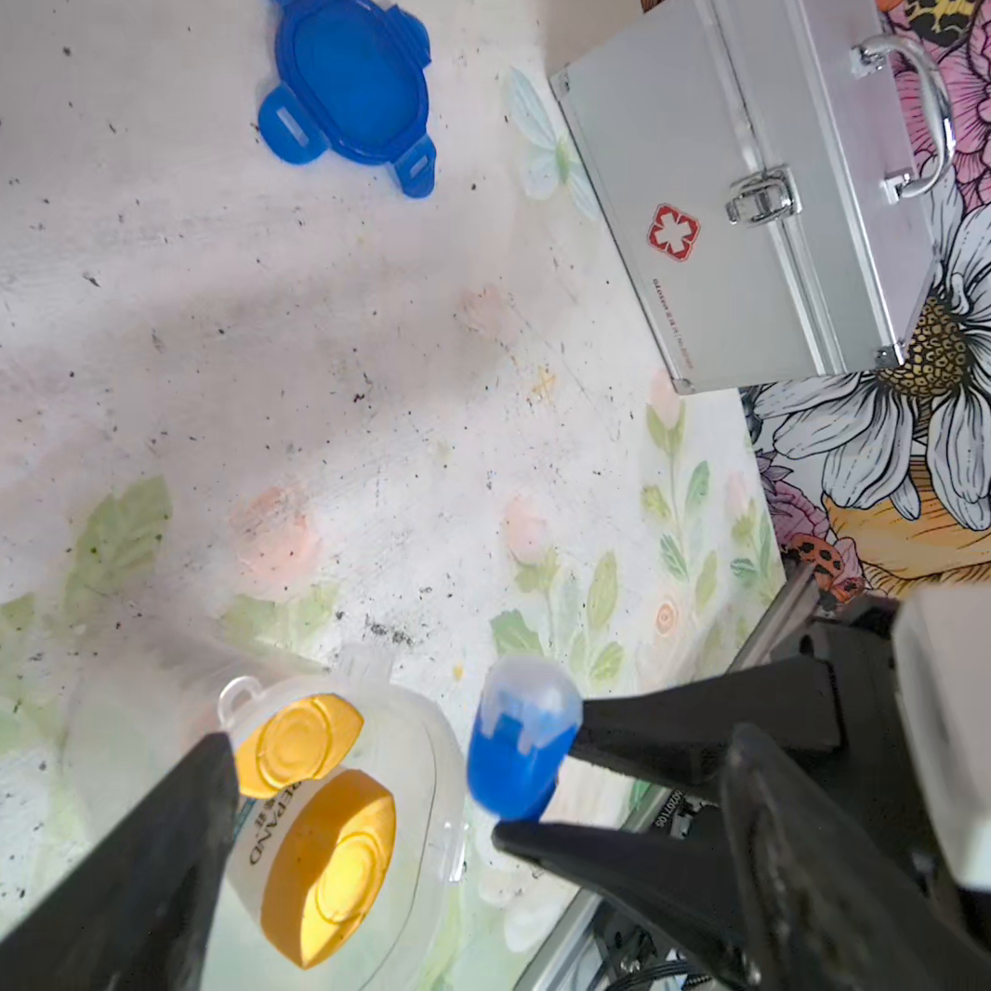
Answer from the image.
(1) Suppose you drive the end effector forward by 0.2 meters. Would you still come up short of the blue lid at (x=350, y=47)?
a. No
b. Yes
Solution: b
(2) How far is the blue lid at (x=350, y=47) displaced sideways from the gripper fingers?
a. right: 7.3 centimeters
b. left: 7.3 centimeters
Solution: b
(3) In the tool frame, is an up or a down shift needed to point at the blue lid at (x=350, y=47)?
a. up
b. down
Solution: a
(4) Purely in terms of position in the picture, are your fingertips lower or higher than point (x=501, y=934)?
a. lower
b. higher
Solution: b
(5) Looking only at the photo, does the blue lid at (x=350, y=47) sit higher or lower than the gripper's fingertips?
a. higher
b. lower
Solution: a
